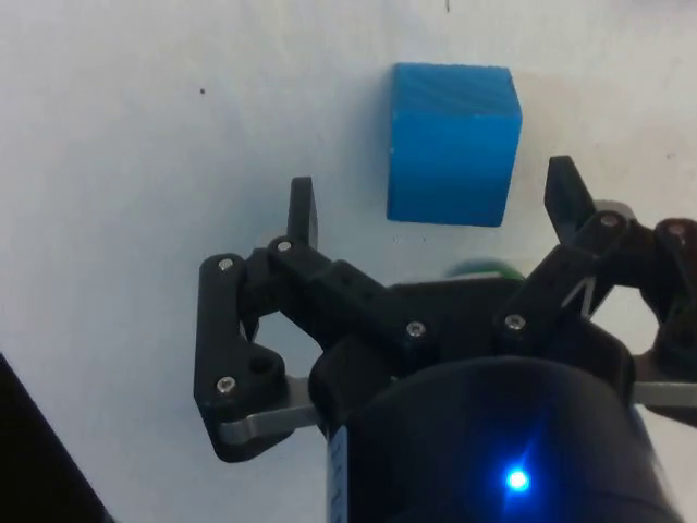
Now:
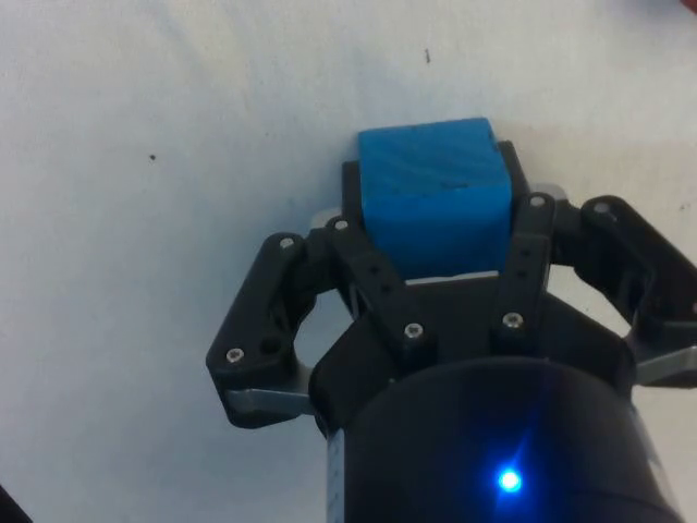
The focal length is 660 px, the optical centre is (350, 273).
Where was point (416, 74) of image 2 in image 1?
[438, 20]
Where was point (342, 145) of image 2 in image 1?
[370, 85]
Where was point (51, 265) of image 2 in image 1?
[105, 192]
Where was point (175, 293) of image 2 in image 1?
[213, 223]
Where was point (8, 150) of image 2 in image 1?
[75, 82]
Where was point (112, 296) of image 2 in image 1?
[157, 225]
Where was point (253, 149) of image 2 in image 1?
[290, 87]
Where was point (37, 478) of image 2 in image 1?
[74, 405]
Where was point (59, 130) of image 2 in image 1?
[121, 64]
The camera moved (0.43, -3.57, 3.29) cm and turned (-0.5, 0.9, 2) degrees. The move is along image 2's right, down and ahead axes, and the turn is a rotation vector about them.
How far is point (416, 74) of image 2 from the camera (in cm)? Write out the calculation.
Match in image 1: (438, 20)
Lens distortion: small
Corrected for the turn = (438, 20) rotated by (0.5, -0.9, -2) degrees = (419, 11)
Disparity in y = 11 - 74 = -63 px
Pixels from centre = 11 - 273 = -262 px
Depth = (focal length * move down - pixels from centre * move ahead) / disparity = (660 * (-3.57) - (-262) * 3.29) / (-63) = (-2356.2 - (-861.98)) / (-63) = -1494.22 / (-63) = 23.7 cm
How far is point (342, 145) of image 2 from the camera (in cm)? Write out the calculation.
Match in image 1: (370, 85)
Lens distortion: small
Corrected for the turn = (370, 85) rotated by (0.5, -0.9, -2) degrees = (353, 78)
Disparity in y = 78 - 145 = -67 px
Pixels from centre = 78 - 273 = -195 px
Depth = (focal length * move down - pixels from centre * move ahead) / disparity = (660 * (-3.57) - (-195) * 3.29) / (-67) = (-2356.2 - (-641.55)) / (-67) = -1714.65 / (-67) = 25.6 cm
